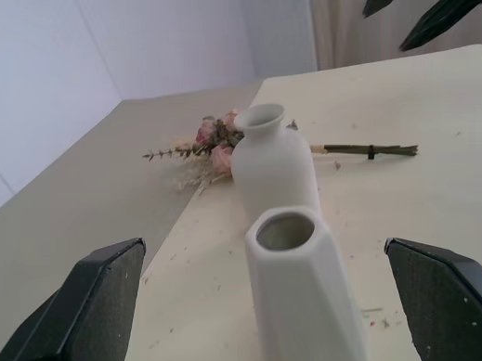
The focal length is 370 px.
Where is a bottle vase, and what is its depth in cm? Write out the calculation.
Position in the image: (274, 161)
Edges: (232, 167), (312, 156)
Span in the image = √((312 − 232)² + (167 − 156)²) = 81 px
Actual span ≈ 7.3 cm
Distance = focal length × actual span ÷ span in the image = 370 × 7.3 ÷ 81 = 33.3 cm
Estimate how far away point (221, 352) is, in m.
0.311
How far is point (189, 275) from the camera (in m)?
0.396
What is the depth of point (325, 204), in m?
0.418
